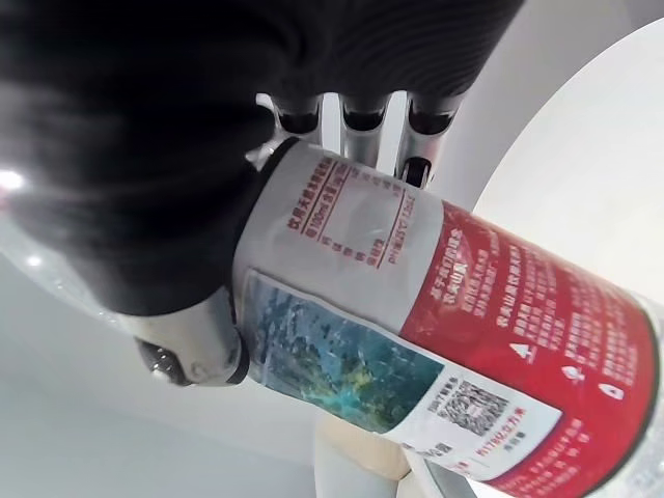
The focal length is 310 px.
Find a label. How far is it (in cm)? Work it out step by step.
Position in the image: (436, 310)
Edges: (239, 240), (647, 426)
Size in pixels = √((647 − 239)² + (426 − 240)²) = 448 px
True size ≈ 11.2 cm
Depth = focal length × true size / size in pixels = 310 × 11.2 / 448 = 7.8 cm
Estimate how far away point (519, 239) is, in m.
0.095
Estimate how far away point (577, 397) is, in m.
0.076
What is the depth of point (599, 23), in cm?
58.6
